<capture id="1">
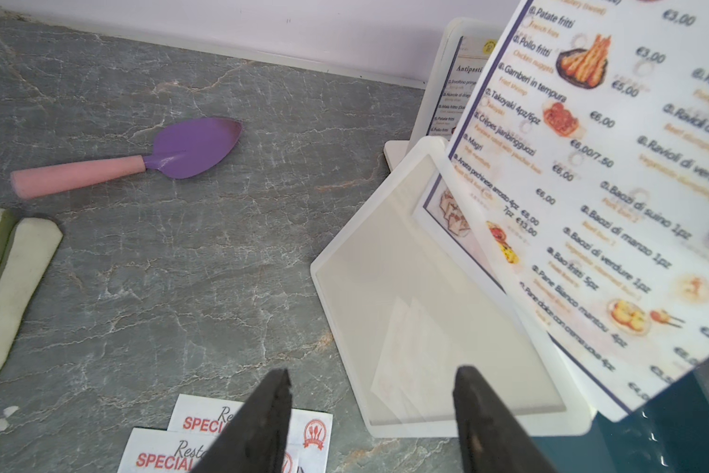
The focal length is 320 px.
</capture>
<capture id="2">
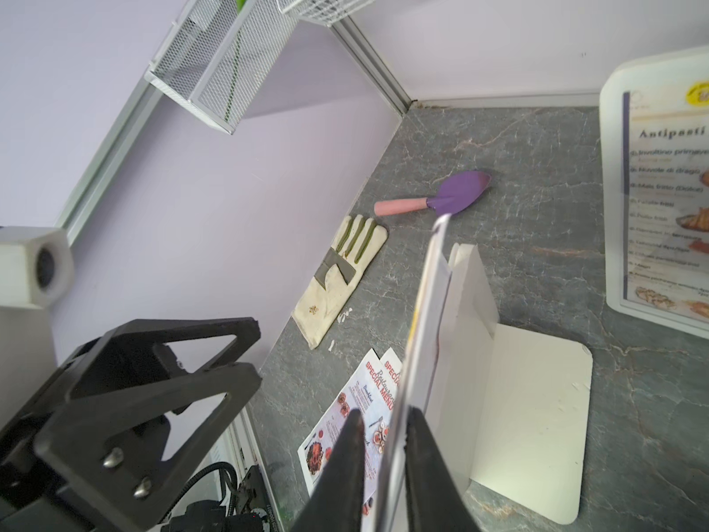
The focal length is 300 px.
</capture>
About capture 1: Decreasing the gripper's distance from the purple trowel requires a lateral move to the left.
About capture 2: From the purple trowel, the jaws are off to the left as seen in the photo.
